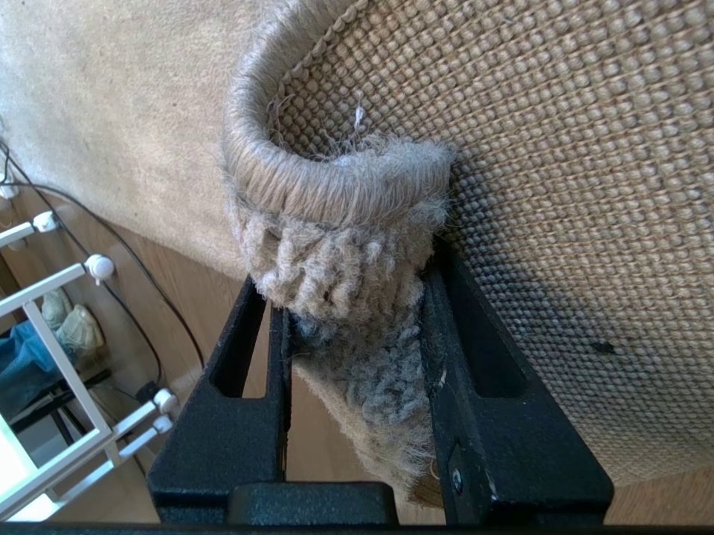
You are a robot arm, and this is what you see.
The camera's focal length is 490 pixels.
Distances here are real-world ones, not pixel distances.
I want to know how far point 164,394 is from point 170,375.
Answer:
About 9.5 cm.
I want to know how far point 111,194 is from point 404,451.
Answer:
About 69.4 cm.
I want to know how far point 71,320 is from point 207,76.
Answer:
About 119.6 cm.
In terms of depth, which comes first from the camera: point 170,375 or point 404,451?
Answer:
Point 404,451.
